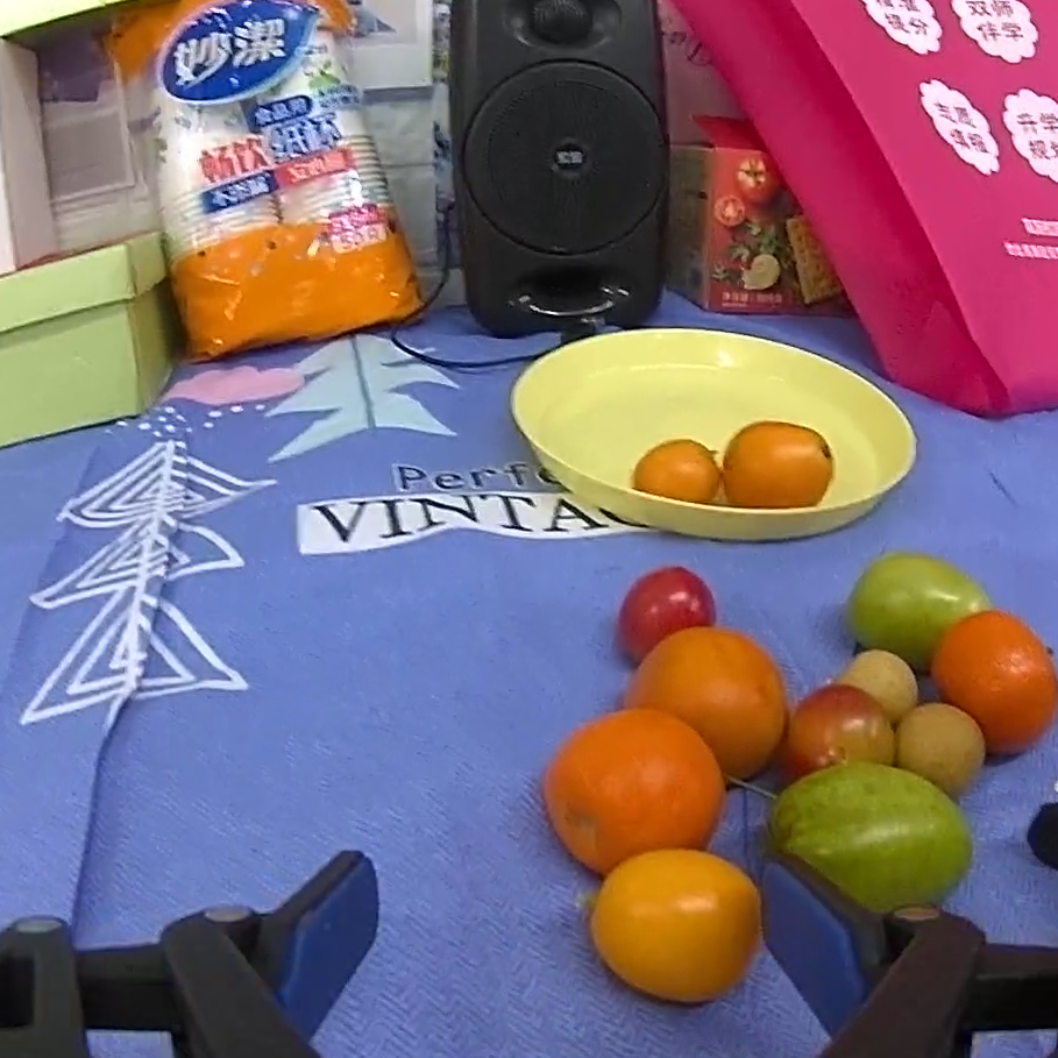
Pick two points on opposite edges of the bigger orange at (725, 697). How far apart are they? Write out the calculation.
Real size ≈ 3.9 cm
Edges: (654, 648), (781, 736)
Size in the image = sqrt((781 - 654)^2 + (736 - 648)^2) = 155 px
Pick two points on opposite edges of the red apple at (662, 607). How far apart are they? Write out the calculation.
Real size ≈ 3.0 cm
Edges: (617, 631), (707, 585)
Size in the image = sqrt((707 - 617)^2 + (631 - 585)^2) = 101 px
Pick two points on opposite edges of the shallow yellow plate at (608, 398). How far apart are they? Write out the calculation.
Real size ≈ 17.7 cm
Edges: (512, 402), (910, 465)
Size in the image = sqrt((910 - 512)^2 + (465 - 402)^2) = 403 px
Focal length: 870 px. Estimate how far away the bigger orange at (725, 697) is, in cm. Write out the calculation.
Distance from the camera = focal length * real size / size in the image = 870 * 3.9 / 155 = 21.9 cm
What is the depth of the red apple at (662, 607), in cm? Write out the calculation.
Distance from the camera = focal length * real size / size in the image = 870 * 3.0 / 101 = 25.8 cm
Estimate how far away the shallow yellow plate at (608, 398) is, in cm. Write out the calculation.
Distance from the camera = focal length * real size / size in the image = 870 * 17.7 / 403 = 38.2 cm
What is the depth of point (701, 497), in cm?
31.7
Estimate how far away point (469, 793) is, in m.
0.219
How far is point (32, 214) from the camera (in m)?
0.409
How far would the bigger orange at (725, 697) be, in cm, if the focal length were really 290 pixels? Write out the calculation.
Distance from the camera = focal length * real size / size in the image = 290 * 3.9 / 155 = 7.3 cm
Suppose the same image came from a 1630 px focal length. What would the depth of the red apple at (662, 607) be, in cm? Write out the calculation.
Distance from the camera = focal length * real size / size in the image = 1630 * 3.0 / 101 = 48.4 cm
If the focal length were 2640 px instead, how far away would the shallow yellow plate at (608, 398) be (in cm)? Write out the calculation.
Distance from the camera = focal length * real size / size in the image = 2640 * 17.7 / 403 = 116.0 cm
